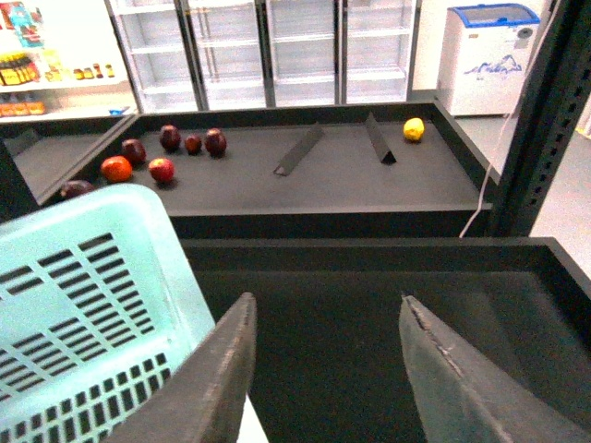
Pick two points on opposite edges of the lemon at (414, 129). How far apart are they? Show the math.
Actual span ≈ 8.0 cm
Edge pixels: (414, 118), (414, 141)
Span in pixels = 141 − 118 = 23 px
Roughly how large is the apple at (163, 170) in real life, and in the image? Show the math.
Actual span ≈ 7.2 cm
Edge pixels: (149, 170), (174, 170)
Span in pixels = 174 − 149 = 25 px
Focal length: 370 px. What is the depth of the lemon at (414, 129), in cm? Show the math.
Distance = focal length × actual span / span in pixels = 370 × 8.0 / 23 = 128.7 cm
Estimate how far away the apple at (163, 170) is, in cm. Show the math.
Distance = focal length × actual span / span in pixels = 370 × 7.2 / 25 = 106.6 cm
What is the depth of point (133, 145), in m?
1.209
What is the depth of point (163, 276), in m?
0.237
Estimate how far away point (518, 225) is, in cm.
72.7
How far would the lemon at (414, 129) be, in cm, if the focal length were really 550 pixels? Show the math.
Distance = focal length × actual span / span in pixels = 550 × 8.0 / 23 = 191.3 cm
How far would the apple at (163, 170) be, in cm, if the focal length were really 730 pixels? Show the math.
Distance = focal length × actual span / span in pixels = 730 × 7.2 / 25 = 210.2 cm
